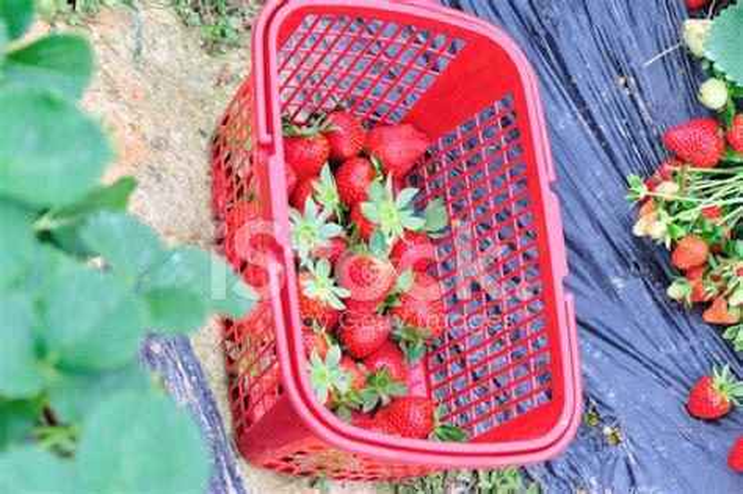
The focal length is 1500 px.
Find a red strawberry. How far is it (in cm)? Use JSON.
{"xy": [320, 295], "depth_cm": 89.8}
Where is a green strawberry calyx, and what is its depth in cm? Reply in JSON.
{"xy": [392, 210], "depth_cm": 93.6}
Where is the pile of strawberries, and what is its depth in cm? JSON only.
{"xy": [366, 268], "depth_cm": 90.6}
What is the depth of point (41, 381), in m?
0.48
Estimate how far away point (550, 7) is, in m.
1.05
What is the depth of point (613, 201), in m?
1.04
